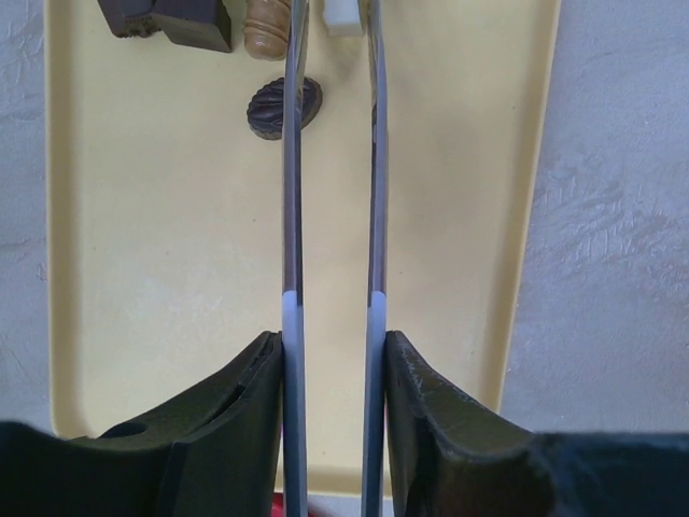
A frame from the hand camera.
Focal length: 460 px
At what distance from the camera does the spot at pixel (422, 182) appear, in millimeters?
About 220 mm.
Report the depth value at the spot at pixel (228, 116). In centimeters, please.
Its depth is about 21.7 cm.
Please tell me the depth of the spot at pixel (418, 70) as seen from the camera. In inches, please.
Depth: 8.3 in.
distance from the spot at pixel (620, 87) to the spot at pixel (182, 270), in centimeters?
That's roughly 22.8 cm.
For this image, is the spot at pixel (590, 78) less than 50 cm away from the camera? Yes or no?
Yes.
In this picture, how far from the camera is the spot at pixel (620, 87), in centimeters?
Depth: 21.4 cm.
